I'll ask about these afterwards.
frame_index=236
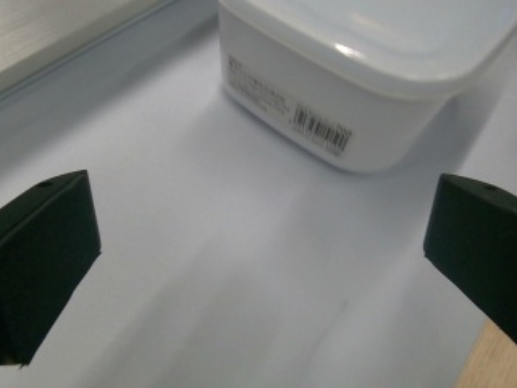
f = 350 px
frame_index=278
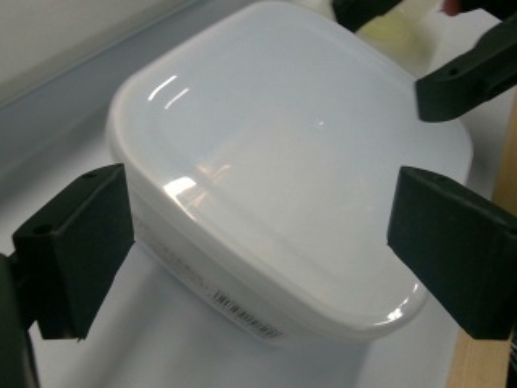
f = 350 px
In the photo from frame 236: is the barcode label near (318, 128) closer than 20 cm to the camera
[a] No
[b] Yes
[b]

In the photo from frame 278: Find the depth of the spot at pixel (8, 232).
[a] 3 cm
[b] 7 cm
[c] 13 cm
[c]

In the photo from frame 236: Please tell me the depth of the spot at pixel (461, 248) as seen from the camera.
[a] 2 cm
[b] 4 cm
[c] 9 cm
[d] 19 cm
[c]

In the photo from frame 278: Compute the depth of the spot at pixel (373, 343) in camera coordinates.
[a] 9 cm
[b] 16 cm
[b]

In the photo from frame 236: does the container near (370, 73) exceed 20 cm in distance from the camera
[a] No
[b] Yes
[a]

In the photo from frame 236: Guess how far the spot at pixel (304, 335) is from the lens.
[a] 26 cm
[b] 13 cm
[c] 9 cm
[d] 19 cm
[b]

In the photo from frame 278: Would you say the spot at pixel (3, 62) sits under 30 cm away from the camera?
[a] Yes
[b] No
[a]

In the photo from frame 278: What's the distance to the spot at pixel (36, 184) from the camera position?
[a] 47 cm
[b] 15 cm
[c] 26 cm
[b]

